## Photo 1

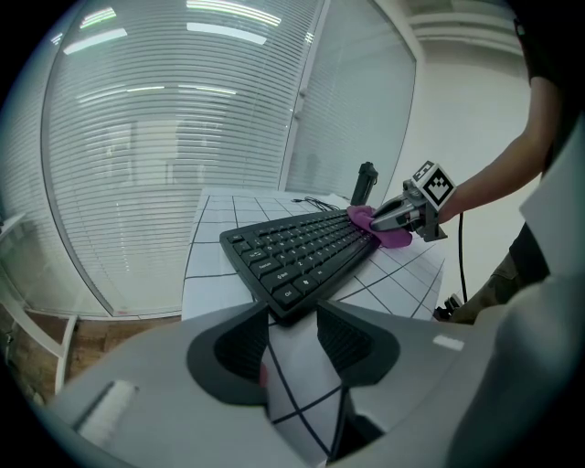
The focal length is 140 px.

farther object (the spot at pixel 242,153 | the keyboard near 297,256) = spot at pixel 242,153
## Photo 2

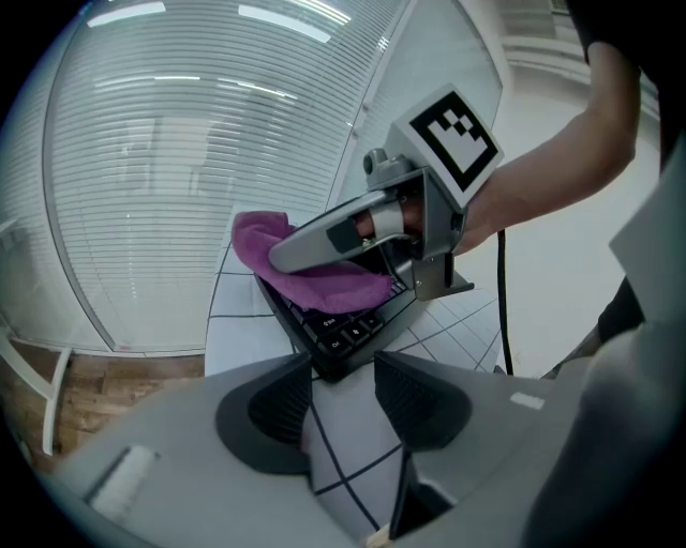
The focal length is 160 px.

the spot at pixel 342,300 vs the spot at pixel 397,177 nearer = spot at pixel 397,177
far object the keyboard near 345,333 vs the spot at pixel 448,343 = spot at pixel 448,343
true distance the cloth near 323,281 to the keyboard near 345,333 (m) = 0.049
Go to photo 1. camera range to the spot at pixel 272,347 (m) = 0.086
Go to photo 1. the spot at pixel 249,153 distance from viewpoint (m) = 0.479
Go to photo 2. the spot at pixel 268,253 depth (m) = 0.137
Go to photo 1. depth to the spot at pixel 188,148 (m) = 0.368
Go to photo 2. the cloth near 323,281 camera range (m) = 0.145
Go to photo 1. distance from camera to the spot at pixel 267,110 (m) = 0.418
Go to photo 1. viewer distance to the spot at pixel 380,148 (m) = 0.749
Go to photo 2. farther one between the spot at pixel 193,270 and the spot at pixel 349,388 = spot at pixel 193,270
